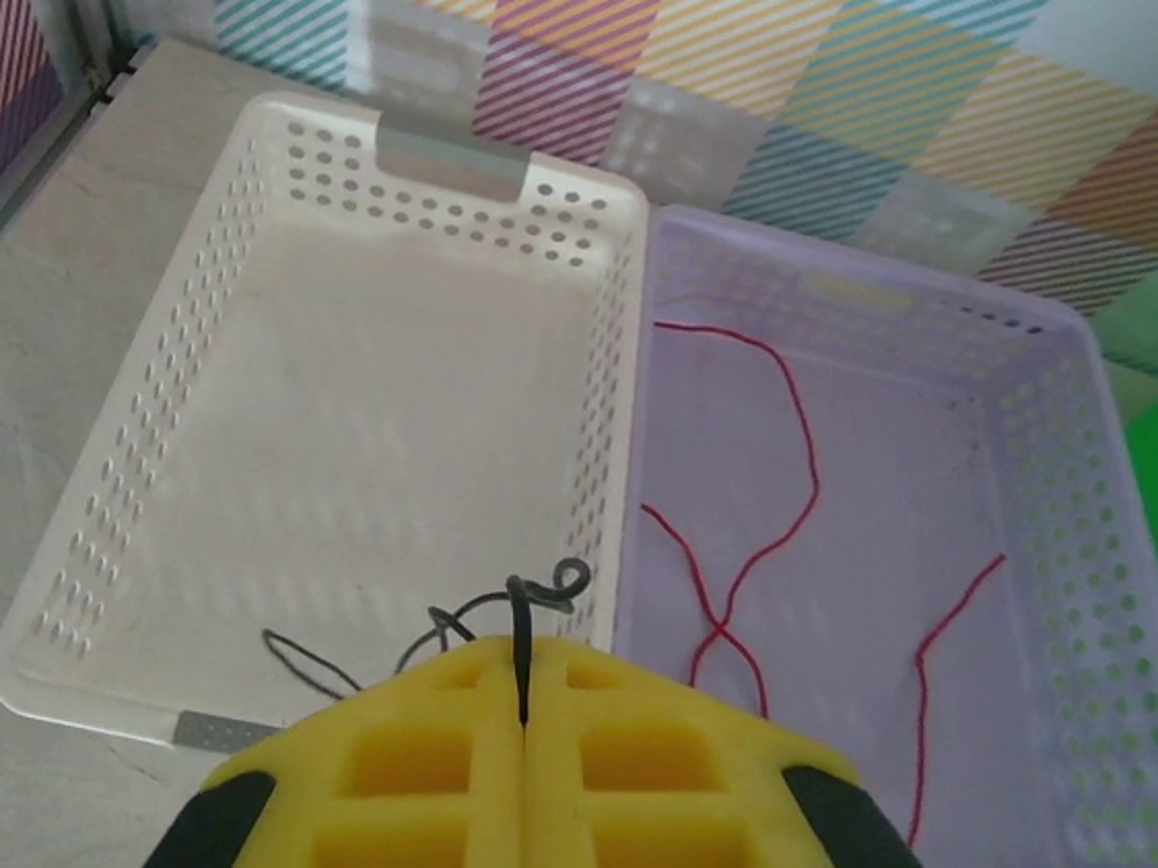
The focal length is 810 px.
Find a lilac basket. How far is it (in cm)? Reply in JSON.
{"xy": [1086, 415], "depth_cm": 41.9}
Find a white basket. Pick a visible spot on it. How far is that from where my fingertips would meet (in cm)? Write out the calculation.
Where the fingertips would meet: pixel (524, 682), depth ≈ 9.3 cm
White basket: pixel (458, 165), depth ≈ 42.3 cm
Forward = object depth - fingertip depth = 42.3 - 9.3 = 33.0 cm
Right of the fingertips ≈ -3.2 cm
Down from the fingertips ≈ -14.5 cm
Total distance = √(forward² + right² + down²) = √(33.0² + (-3.2)² + (-14.5)²) = 36.2 cm
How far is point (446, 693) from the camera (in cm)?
7.7
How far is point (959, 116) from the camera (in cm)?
44.7
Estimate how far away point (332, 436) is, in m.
0.408
